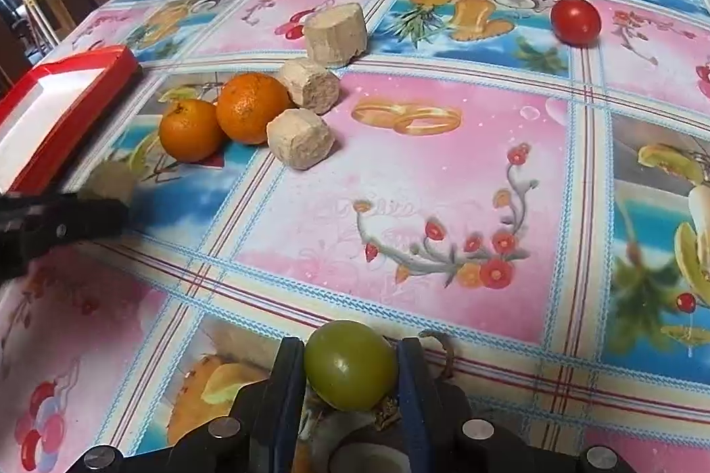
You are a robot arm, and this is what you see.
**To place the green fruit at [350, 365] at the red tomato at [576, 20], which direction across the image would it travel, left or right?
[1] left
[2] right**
2

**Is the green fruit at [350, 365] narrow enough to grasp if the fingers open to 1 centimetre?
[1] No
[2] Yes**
1

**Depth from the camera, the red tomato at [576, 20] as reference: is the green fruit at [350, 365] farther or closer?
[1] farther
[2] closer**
2

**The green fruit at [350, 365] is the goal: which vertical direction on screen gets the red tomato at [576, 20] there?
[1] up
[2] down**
2

